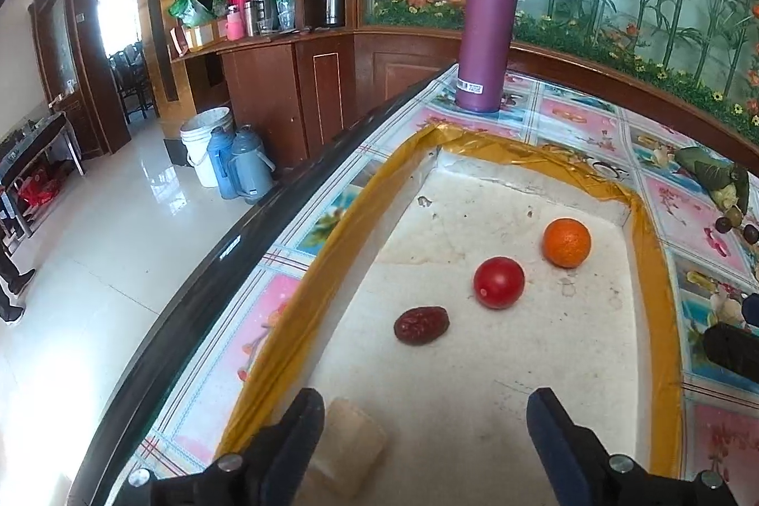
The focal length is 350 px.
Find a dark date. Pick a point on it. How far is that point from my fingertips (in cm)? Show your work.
Where the fingertips would meet: at (423, 392), depth: about 13.1 cm
Dark date: at (421, 324), depth: about 17.9 cm
Forward = object depth - fingertip depth = 17.9 - 13.1 = 4.8 cm
Right of the fingertips: about -0.1 cm
Down from the fingertips: about -2.3 cm
Distance = sqrt(forward^2 + right^2 + down^2) = sqrt(4.8^2 + (-0.1)^2 + (-2.3)^2) = 5.3 cm
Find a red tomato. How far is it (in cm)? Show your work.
Position in the image: (499, 281)
Edge pixels: (499, 256), (499, 309)
Size in pixels = 309 - 256 = 53 px
Real size: about 3.0 cm
Distance from the camera = focal length * real size / size in pixels = 350 * 3.0 / 53 = 19.8 cm
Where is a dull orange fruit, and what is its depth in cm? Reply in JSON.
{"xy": [567, 238], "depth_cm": 21.2}
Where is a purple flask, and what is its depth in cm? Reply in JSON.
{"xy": [477, 89], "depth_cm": 37.6}
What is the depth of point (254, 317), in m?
0.19
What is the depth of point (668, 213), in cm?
29.6
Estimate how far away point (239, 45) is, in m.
0.98
